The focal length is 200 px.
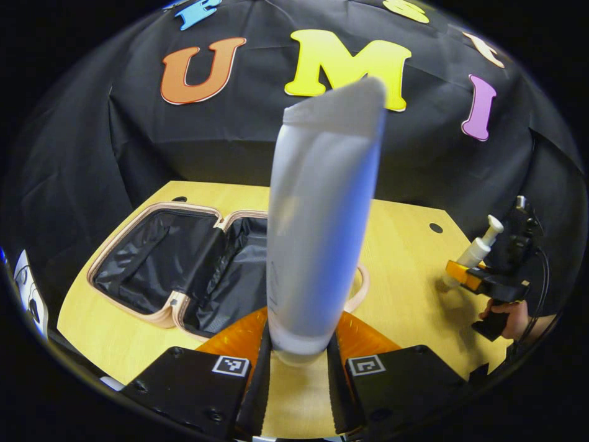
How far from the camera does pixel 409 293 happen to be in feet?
1.047

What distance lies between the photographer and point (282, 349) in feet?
0.291

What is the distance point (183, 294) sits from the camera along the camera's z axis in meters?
0.227

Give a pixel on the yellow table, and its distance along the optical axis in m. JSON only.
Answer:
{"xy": [403, 270], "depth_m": 0.370}

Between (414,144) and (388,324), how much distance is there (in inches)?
21.02

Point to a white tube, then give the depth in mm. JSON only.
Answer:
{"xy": [321, 221], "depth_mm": 57}

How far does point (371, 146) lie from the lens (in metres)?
0.047

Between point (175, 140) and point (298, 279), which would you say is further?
point (175, 140)

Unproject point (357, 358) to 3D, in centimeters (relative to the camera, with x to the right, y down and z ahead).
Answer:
(2.6, 6.8, 6.2)

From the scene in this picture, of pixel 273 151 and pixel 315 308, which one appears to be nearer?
pixel 315 308

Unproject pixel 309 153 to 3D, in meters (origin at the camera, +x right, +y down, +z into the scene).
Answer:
(0.004, -0.023, 0.056)

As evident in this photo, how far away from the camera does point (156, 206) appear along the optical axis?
39.4 centimetres

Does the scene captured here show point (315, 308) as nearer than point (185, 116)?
Yes

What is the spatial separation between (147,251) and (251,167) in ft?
1.298

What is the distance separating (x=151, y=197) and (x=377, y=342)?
70.4 centimetres

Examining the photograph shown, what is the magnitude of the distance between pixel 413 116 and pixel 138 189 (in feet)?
3.293

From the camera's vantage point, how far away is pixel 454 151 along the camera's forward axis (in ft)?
1.444

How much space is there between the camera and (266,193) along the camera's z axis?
59.0 cm

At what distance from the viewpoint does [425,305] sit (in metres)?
0.293

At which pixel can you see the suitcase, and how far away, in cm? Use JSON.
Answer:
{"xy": [180, 261], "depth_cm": 30.0}
